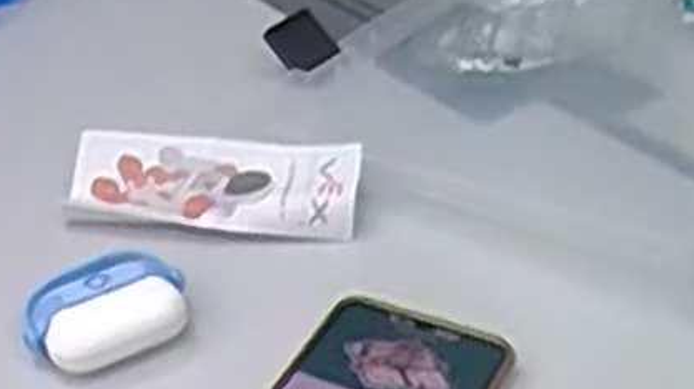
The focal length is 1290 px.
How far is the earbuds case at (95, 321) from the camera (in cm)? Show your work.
Opposite edges: (25, 344), (184, 278)
Actual size ≈ 7.1 cm
Size in the image = √((184 - 25)² + (344 - 278)²) = 172 px
Depth = focal length × actual size / size in the image = 1290 × 7.1 / 172 = 53.2 cm
